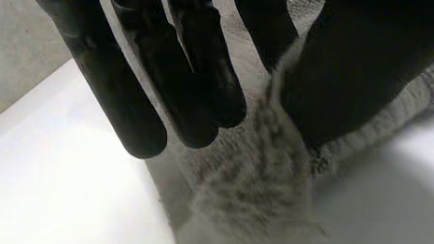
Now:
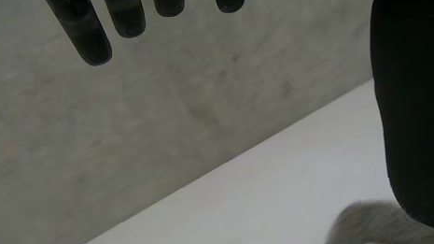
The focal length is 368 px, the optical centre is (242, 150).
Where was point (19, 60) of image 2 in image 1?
out of view
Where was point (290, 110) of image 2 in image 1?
out of view
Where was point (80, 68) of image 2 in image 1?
out of view
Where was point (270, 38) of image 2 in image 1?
out of view
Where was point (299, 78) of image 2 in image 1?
out of view
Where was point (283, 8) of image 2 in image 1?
out of view
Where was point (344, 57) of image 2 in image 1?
out of view
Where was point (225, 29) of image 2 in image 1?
out of view
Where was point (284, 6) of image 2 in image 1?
out of view
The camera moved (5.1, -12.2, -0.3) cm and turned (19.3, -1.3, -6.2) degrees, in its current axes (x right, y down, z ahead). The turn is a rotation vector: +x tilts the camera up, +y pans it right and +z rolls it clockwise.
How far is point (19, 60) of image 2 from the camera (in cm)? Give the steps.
In image 1: out of view, so can't triangulate
Estimated depth ≈ 54.3 cm
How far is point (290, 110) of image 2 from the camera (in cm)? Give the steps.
In image 1: out of view, so can't triangulate
Estimated depth ≈ 73.4 cm
